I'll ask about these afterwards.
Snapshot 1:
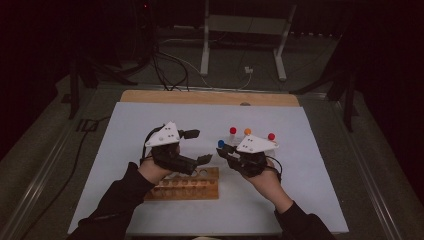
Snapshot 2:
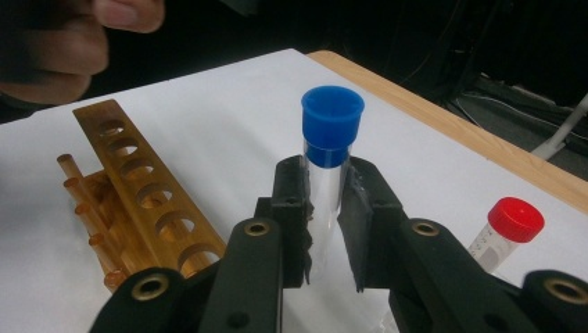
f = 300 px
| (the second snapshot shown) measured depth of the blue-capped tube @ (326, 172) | 7.6 centimetres |
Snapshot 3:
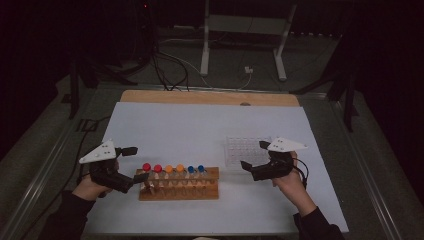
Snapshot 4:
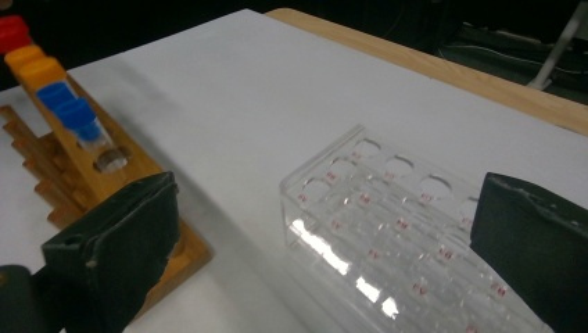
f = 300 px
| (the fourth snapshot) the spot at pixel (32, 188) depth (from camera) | 28.7 centimetres |
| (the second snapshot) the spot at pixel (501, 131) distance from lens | 156.5 centimetres |
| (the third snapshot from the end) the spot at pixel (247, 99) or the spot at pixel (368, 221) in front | The spot at pixel (368, 221) |
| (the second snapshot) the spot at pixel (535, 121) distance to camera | 164.9 centimetres |
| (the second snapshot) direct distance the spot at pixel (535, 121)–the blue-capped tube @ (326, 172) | 207.3 centimetres |
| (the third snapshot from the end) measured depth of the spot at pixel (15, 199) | 29.0 centimetres |
